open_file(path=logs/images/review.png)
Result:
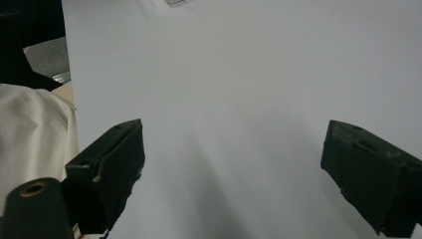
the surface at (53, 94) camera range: 334 mm
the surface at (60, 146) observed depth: 234 mm
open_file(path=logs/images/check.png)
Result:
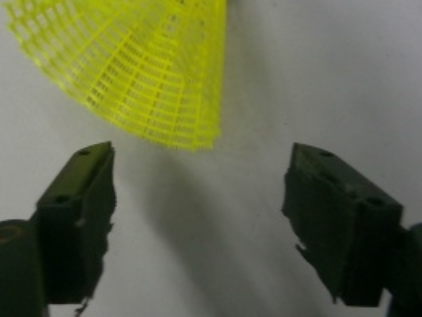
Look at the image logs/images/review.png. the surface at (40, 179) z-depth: 62 mm
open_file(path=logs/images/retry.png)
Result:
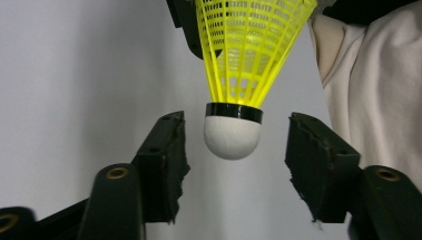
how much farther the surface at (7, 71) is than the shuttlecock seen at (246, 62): 131 mm
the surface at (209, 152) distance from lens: 211 mm
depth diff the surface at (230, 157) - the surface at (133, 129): -110 mm
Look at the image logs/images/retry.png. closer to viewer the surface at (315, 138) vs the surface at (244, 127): the surface at (315, 138)
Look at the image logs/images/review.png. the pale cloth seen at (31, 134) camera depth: 228 mm
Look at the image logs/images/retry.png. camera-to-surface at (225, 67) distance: 105 mm
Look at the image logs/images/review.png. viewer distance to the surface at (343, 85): 198 mm
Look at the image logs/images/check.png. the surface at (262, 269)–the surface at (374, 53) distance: 81 mm
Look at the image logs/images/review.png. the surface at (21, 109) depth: 245 mm
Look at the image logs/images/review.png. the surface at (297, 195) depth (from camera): 149 mm
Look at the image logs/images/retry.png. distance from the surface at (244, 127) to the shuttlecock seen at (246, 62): 29 mm
